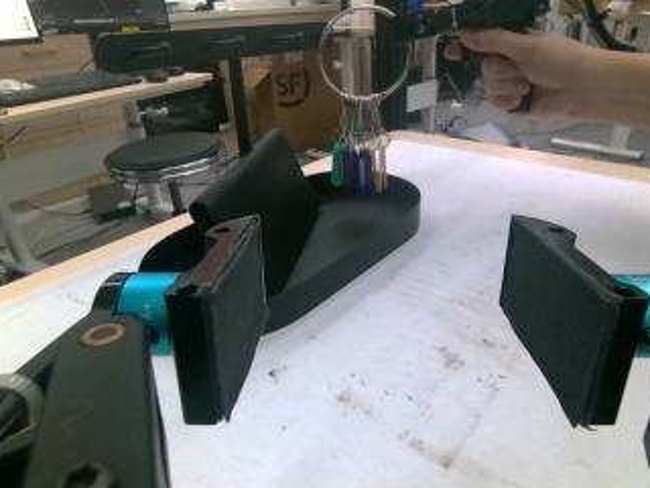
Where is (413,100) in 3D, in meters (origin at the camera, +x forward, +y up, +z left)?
(2.535, 0.833, -0.517)

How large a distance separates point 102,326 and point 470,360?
25.1 cm

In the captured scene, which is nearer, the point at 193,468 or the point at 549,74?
the point at 193,468

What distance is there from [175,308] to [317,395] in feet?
0.68

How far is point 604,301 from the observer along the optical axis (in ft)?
0.23

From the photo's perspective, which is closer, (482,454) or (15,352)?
(482,454)

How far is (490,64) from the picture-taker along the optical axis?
1.316 ft

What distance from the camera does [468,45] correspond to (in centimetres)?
39.0

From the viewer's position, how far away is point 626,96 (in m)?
0.36

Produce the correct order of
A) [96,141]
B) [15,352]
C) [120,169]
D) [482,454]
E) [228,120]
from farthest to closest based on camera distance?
[228,120] > [96,141] > [120,169] > [15,352] > [482,454]

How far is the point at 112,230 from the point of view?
6.464ft

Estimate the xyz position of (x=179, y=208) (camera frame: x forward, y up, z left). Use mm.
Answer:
(1311, 105, 425)

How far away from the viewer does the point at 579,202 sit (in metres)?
0.48

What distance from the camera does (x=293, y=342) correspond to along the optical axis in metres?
0.31

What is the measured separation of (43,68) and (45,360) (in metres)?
2.50

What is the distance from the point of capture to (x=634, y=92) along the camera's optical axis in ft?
1.17

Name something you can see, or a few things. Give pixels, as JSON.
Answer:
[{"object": "metal key ring", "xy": [364, 51]}]

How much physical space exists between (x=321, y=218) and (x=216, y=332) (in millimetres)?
409
